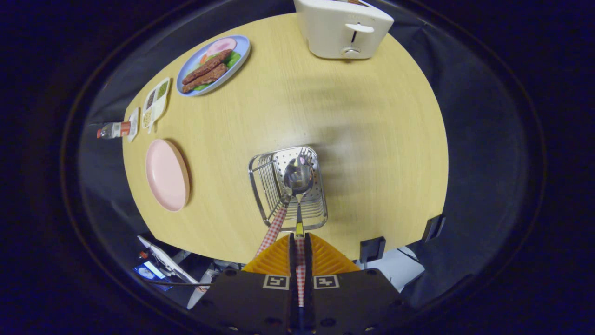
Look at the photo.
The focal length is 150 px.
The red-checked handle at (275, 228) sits 6.1 inches from the camera.
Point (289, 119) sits 9.5 inches from the camera.
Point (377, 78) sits 8.2 inches from the camera.
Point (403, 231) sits 10.2 inches from the camera.
